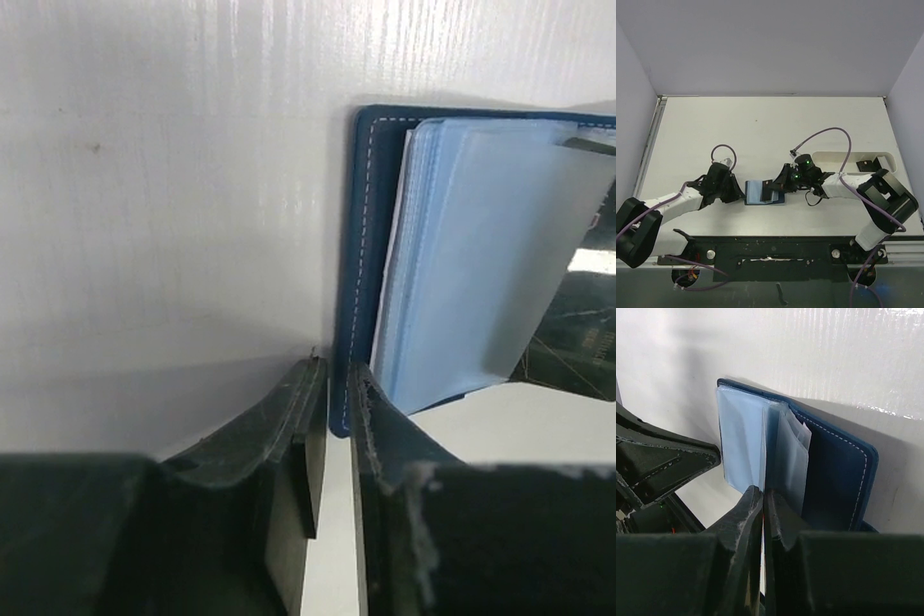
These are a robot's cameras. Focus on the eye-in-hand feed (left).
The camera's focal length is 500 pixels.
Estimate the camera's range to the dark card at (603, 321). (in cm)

16.7 cm

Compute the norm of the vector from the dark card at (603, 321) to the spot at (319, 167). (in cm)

11.6 cm

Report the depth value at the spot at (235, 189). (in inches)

4.7 in

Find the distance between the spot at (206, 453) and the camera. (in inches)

3.1 in

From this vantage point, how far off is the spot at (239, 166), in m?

0.118 m

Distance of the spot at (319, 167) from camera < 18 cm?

yep

